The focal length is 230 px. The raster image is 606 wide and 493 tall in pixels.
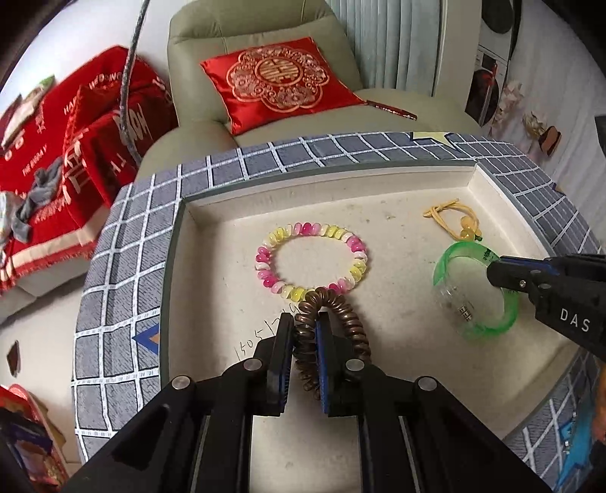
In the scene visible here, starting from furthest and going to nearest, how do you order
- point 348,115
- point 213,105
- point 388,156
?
point 213,105
point 348,115
point 388,156

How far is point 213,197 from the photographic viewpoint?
6.43 inches

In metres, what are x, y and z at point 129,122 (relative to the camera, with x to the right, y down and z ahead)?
(-0.622, -0.482, 0.542)

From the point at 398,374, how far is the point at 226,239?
14.9 centimetres

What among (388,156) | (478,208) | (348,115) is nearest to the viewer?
(478,208)

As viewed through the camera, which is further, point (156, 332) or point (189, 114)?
point (189, 114)

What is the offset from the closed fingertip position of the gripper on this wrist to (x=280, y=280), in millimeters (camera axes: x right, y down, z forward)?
(-16, -22, 16)

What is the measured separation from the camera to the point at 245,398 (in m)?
0.06

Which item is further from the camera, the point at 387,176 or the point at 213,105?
the point at 213,105

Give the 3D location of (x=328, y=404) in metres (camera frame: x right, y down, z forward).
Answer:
(0.007, 0.048, 0.066)

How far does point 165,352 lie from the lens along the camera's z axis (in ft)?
0.31

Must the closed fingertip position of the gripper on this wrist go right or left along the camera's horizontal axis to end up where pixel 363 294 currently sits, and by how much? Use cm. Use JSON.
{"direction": "right", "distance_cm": 3.6}

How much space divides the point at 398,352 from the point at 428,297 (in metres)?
0.04

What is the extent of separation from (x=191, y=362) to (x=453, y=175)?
27.2cm

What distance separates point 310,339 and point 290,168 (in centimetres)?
18.3

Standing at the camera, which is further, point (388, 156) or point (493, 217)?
point (388, 156)

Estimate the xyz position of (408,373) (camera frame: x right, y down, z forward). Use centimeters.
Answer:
(5.7, 6.3, 11.0)

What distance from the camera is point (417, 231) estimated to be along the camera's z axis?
6.67 inches

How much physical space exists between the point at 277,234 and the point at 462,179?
202 mm

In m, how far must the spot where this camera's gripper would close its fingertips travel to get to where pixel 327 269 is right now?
0.04

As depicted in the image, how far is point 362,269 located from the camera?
0.15 meters

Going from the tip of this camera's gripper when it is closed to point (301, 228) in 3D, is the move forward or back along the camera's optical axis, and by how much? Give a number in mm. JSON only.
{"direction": "forward", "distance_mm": 36}

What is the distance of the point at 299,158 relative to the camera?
0.25 metres

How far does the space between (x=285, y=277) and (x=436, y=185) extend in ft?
0.57

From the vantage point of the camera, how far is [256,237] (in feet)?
0.56

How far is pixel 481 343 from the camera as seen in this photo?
0.372 ft

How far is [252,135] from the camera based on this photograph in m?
0.53
